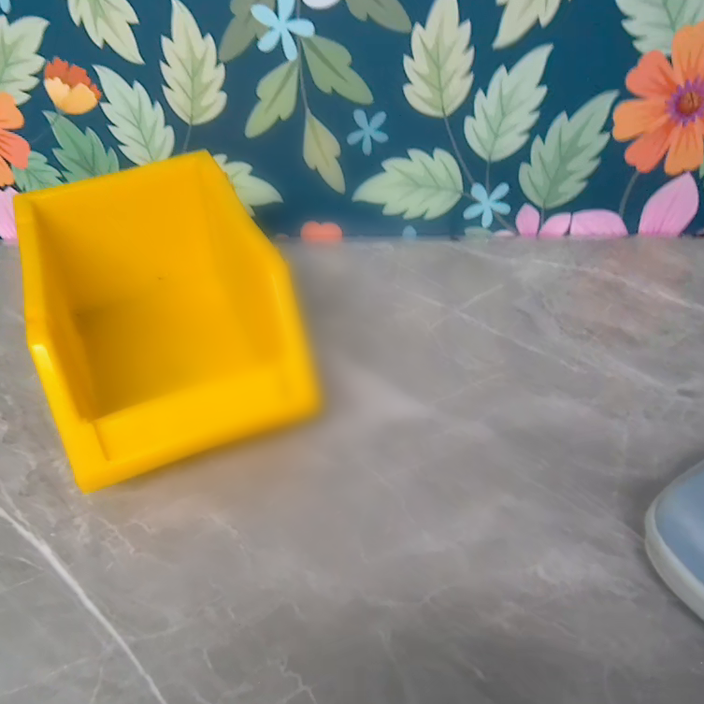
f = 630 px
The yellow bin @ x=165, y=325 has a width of 121 millimeters.
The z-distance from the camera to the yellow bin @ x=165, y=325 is 397 millimeters.
